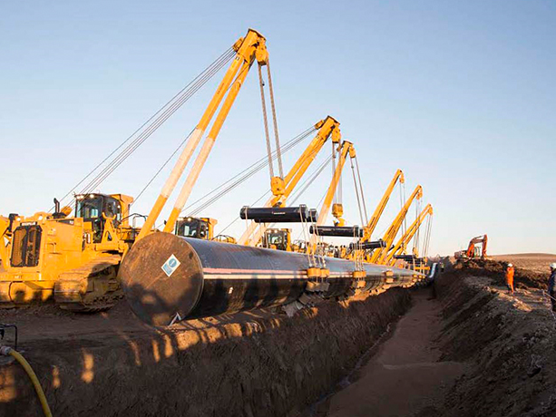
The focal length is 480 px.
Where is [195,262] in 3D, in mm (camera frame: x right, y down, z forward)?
(-1400, 917, 8062)

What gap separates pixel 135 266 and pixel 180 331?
3867 millimetres

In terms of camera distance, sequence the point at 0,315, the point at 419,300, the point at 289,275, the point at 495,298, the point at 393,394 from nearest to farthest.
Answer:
1. the point at 289,275
2. the point at 393,394
3. the point at 0,315
4. the point at 495,298
5. the point at 419,300

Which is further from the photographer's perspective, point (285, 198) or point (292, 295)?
point (285, 198)

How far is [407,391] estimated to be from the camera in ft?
44.0

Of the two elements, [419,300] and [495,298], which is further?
[419,300]

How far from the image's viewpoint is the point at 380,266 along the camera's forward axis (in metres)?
29.8

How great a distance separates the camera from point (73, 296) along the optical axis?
45.6ft

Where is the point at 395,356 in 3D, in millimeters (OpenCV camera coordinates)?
(4595, 5837, 18895)

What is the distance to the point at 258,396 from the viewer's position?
11.9 metres

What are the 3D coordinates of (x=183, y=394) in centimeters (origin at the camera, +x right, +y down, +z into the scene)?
(-200, 394, 1005)

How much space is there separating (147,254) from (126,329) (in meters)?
6.03

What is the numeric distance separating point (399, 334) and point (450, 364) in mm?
10928

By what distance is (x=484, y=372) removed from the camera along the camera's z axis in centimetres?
1124

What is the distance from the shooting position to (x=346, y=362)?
727 inches

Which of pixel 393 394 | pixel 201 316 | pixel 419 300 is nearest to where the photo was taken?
pixel 201 316

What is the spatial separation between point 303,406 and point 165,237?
7567mm

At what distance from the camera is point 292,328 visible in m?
15.8

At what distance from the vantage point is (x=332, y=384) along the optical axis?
15.9 m

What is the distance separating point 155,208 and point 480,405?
11505 mm

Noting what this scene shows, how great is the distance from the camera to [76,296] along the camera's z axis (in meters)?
13.9

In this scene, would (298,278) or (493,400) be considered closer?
(493,400)

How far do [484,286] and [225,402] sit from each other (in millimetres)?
22727
